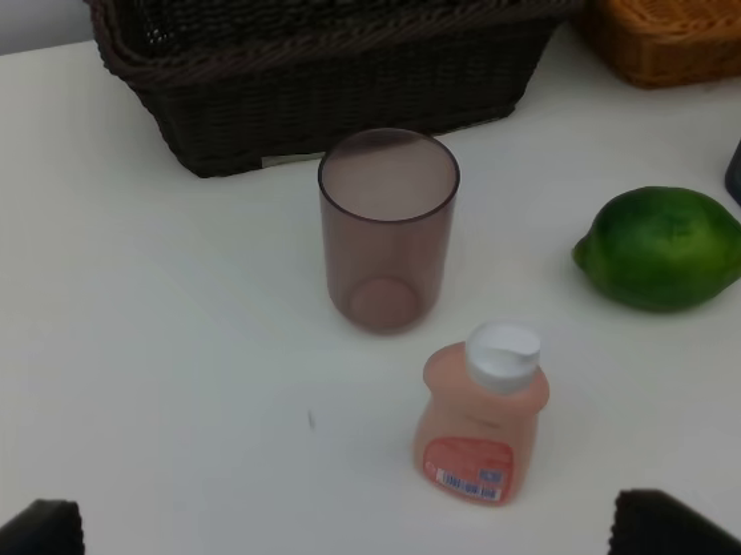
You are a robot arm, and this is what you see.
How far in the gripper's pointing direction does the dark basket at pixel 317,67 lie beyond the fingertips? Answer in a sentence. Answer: Ignoring sideways offset, the dark basket at pixel 317,67 is ahead of the fingertips along the gripper's pointing direction by 39 centimetres.
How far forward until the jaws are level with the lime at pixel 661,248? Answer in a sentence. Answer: The axial distance from the jaws to the lime at pixel 661,248 is 30 centimetres.
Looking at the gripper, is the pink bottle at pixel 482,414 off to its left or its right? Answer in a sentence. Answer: Relative to the end effector, the pink bottle at pixel 482,414 falls on the right.
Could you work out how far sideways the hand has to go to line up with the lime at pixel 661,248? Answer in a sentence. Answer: The TCP must translate sideways to align with the lime at pixel 661,248, by 17 centimetres to the right.
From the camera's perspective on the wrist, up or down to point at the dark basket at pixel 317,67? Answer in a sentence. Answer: In my own camera frame, to point at the dark basket at pixel 317,67 I have to go up.
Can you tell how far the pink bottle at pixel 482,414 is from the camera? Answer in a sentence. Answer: Seen from the camera, the pink bottle at pixel 482,414 lies at a depth of 33 centimetres.
